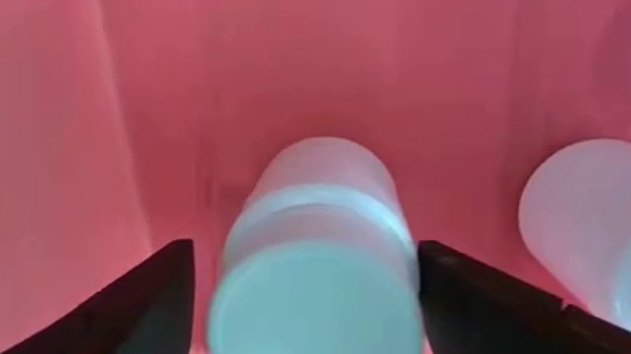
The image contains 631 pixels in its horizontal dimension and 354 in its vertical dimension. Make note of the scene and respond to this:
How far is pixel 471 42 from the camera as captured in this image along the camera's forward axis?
0.144 metres

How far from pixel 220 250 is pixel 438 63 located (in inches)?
3.28

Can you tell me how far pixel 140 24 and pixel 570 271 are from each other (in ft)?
0.411

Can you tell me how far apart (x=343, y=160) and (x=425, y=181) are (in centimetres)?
3.8

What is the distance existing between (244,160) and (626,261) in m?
0.095

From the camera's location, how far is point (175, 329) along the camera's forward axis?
3.37 inches

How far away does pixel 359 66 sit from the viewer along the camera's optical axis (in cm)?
14.5

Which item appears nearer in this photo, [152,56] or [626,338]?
[626,338]

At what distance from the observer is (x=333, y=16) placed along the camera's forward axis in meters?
0.142

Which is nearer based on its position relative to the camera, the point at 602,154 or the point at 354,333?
the point at 354,333

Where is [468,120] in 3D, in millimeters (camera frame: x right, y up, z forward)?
(42, 16, 149)

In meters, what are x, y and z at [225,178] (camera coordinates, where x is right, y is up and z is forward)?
(-0.027, 0.000, 0.151)

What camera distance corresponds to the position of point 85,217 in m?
0.135

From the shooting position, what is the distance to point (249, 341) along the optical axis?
0.290 feet

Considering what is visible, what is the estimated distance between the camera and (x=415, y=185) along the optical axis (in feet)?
0.503

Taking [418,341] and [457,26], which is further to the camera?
[457,26]

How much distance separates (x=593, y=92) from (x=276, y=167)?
89 mm

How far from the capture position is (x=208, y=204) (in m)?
0.153

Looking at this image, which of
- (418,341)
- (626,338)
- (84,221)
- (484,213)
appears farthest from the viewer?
(484,213)

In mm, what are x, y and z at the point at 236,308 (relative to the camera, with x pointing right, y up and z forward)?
(-14, -22, 87)

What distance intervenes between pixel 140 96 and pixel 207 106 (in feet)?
0.064

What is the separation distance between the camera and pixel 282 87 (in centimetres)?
14.5

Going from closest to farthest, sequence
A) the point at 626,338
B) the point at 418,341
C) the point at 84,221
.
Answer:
the point at 626,338, the point at 418,341, the point at 84,221
